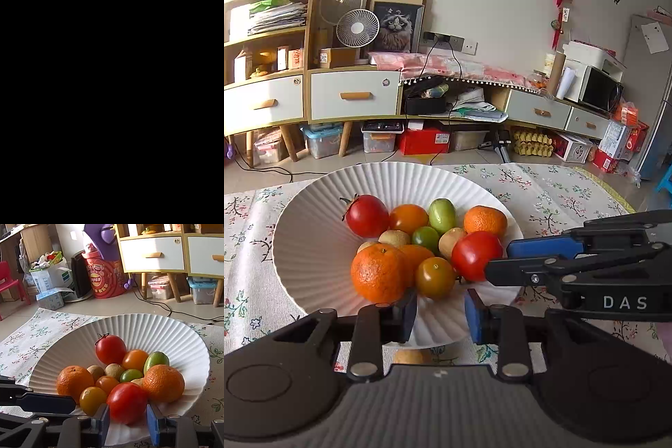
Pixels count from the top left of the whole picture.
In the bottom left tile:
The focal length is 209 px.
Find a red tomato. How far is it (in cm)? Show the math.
Pixel: (127, 402)
Edge pixels: (122, 424), (130, 382)
Size in pixels = sqrt((130 - 122)**2 + (424 - 382)**2) = 43 px
Actual size ~ 3.7 cm
Depth = focal length * actual size / size in pixels = 209 * 3.7 / 43 = 18.0 cm
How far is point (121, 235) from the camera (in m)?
1.026
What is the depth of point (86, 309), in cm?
130.4
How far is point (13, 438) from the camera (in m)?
0.072
